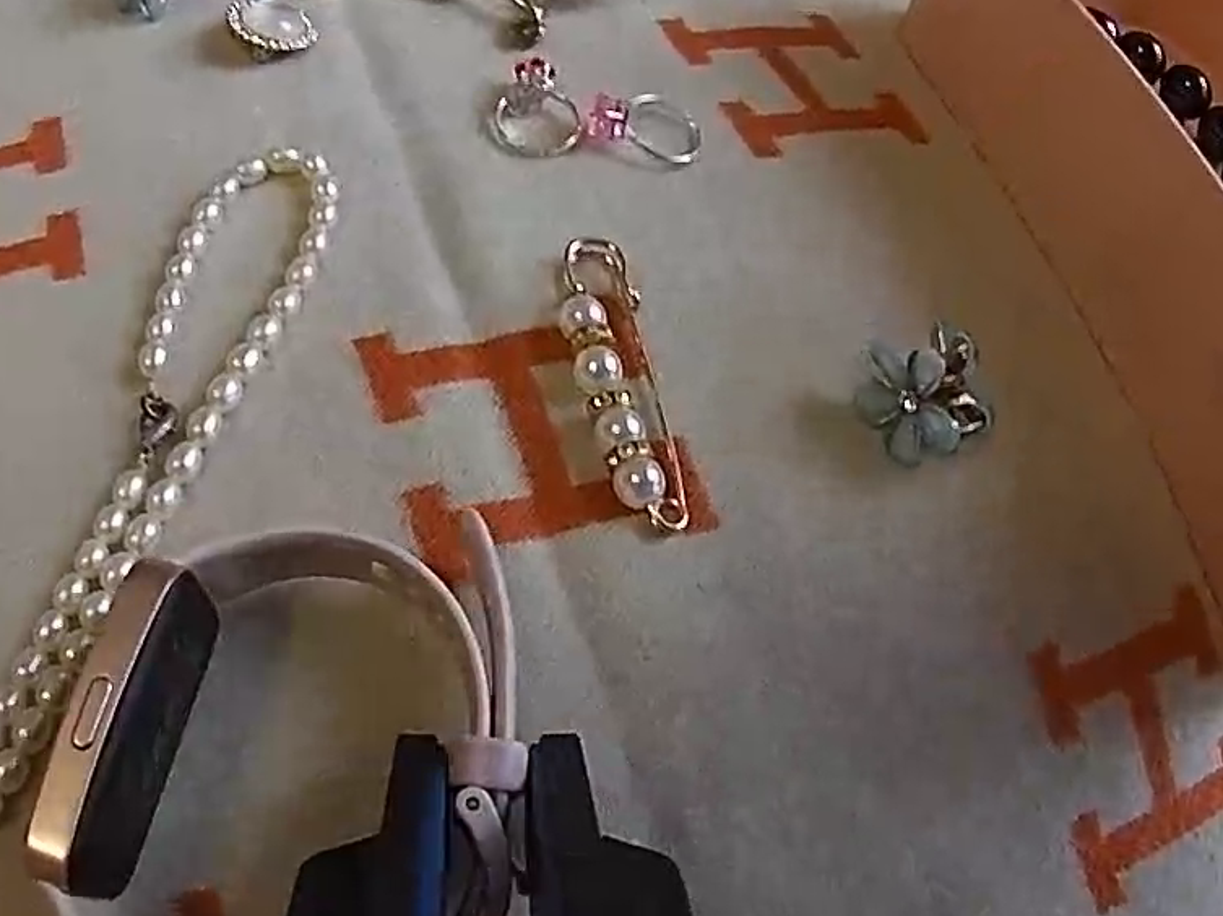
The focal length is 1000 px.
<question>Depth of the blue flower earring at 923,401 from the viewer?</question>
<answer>15.0 cm.</answer>
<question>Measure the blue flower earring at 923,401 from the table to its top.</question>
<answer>1.6 cm.</answer>
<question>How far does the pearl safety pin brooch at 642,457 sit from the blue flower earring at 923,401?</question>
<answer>4.9 cm.</answer>
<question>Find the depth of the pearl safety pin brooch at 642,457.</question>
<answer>15.0 cm.</answer>
